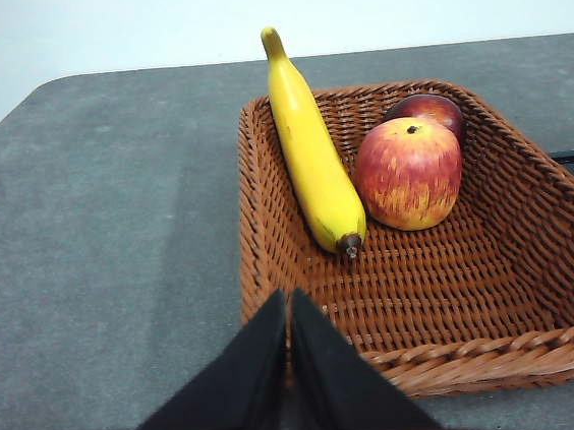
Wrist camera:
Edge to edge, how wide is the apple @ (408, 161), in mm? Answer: 67 mm
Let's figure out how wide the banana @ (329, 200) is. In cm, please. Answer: 3.6 cm
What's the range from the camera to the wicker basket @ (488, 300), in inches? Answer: 10.5 in
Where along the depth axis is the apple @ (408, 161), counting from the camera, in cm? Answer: 28.9 cm
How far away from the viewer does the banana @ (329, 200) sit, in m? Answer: 0.287 m
